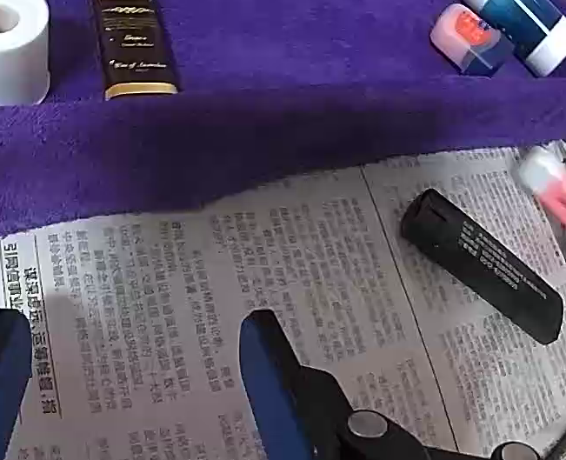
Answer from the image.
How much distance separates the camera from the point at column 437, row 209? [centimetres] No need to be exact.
18 cm

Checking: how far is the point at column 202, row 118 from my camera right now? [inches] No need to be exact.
5 in

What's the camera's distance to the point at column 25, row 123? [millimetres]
109 mm

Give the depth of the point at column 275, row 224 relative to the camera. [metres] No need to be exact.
0.17 m

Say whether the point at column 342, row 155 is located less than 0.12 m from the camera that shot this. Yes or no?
No

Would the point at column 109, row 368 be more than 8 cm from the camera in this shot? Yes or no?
Yes

